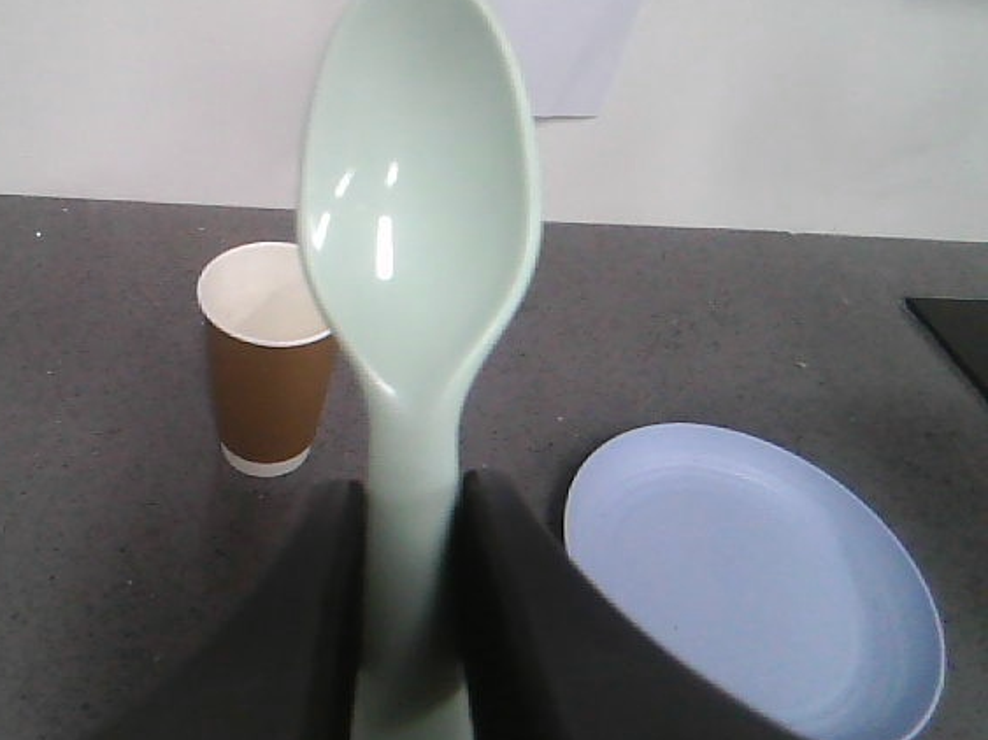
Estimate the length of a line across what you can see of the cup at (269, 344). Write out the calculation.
True size: about 14.4 cm
Edges: (254, 244), (288, 472)
Size in the image = sqrt((288 - 254)^2 + (472 - 244)^2) = 231 px
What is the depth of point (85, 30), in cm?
64.4
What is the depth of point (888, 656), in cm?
50.8
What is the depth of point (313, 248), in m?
0.130
